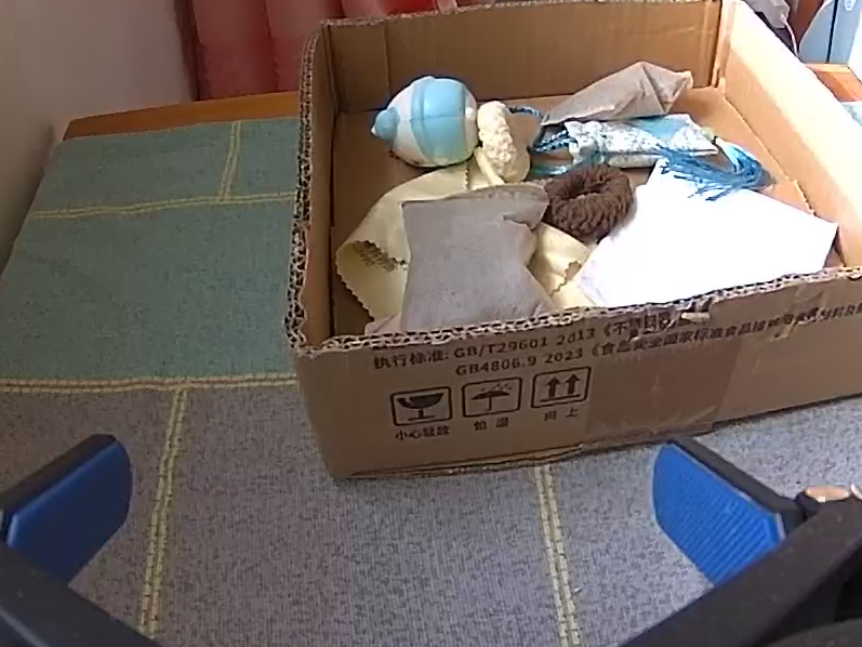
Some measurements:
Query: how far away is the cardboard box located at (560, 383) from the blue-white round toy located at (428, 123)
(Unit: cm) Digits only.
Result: 16.7
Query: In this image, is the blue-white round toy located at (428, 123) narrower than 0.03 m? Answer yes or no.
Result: No
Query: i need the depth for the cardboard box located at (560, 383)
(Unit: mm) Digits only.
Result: 270
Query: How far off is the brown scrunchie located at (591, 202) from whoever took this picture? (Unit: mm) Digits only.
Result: 360
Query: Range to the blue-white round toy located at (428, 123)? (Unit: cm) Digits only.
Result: 39.1
